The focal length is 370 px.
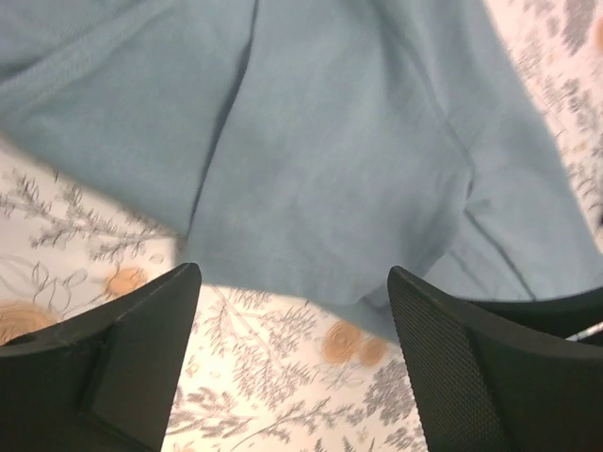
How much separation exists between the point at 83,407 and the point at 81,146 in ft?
0.453

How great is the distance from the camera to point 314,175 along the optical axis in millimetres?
243

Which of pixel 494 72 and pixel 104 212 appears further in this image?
pixel 494 72

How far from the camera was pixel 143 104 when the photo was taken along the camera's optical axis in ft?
0.597

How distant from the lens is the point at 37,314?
0.599 ft

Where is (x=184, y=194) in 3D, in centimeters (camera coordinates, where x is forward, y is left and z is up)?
(20.3, 6.1, 1.9)

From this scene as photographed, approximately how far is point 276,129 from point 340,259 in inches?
4.10

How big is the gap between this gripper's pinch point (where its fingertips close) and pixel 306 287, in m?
0.113

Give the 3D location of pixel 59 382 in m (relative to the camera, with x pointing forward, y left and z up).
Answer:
(0.064, 0.041, -0.027)

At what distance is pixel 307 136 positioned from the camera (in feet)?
0.764

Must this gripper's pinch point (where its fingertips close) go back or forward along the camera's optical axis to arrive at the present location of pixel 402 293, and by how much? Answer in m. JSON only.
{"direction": "back", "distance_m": 0.020}

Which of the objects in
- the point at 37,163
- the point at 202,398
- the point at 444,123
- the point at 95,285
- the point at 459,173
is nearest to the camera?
the point at 37,163

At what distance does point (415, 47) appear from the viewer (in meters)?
0.258

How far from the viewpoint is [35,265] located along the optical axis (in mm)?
177

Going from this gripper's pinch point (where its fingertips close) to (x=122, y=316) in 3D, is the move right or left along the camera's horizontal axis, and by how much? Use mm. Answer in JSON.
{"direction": "left", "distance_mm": 41}

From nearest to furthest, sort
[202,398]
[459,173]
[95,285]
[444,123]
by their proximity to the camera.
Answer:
[95,285] < [202,398] < [444,123] < [459,173]

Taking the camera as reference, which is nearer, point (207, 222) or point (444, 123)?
point (207, 222)

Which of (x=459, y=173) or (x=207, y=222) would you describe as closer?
(x=207, y=222)

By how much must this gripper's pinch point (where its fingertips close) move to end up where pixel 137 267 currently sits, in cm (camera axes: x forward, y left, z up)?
(5.3, 8.5, -0.3)

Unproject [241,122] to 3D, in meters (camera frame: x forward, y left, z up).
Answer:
(0.206, 0.029, 0.059)

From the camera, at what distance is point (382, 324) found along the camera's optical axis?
306mm

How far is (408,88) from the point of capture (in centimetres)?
26.7

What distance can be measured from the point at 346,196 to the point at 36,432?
0.223 m

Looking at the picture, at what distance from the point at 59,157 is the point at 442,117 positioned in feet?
0.856

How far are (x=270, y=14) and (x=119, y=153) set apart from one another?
0.113 metres

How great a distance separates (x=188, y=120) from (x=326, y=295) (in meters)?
0.151

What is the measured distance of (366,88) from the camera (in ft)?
0.813
